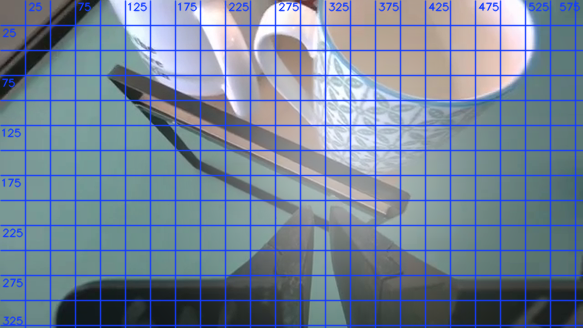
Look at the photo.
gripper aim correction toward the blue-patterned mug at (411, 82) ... 5.2 cm to the right and 4.4 cm up.
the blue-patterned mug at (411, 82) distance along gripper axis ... 6.7 cm.
